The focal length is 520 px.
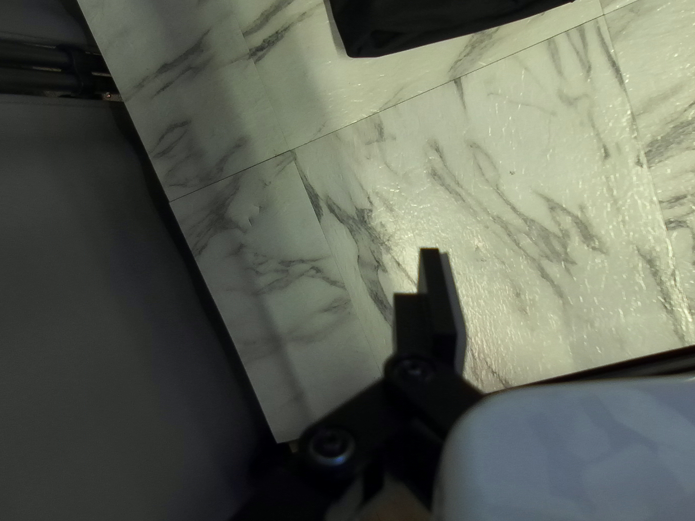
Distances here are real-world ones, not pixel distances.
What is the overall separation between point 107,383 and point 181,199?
0.208m

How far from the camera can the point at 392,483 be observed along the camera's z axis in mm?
101

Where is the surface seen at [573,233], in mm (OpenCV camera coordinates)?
(210, -25, 475)

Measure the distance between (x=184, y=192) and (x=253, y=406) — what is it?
10.26 inches

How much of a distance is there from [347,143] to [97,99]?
0.923 feet

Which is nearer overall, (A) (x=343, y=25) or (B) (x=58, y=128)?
(A) (x=343, y=25)

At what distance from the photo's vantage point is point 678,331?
0.468 meters

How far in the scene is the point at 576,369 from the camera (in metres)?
0.504

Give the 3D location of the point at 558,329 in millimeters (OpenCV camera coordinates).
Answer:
(206, 68, 500)

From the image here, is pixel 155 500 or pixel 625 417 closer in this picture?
pixel 625 417

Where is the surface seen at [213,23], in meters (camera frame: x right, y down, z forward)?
(-0.130, -0.232, 0.524)

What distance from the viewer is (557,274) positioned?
48.8 centimetres

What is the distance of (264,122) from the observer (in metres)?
0.534

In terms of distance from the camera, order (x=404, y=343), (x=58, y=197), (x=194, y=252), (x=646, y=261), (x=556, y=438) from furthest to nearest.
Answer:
(x=194, y=252)
(x=58, y=197)
(x=646, y=261)
(x=404, y=343)
(x=556, y=438)

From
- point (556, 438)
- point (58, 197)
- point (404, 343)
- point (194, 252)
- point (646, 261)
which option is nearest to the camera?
point (556, 438)

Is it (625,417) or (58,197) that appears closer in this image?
(625,417)

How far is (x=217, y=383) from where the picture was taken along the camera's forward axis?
0.598 meters

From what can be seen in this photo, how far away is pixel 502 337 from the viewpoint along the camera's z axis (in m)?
0.518

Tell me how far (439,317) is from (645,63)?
1.407 ft

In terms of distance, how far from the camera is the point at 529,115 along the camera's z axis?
462 millimetres

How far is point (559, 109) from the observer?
0.454m

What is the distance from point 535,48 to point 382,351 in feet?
1.076

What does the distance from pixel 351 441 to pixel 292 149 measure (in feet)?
1.533
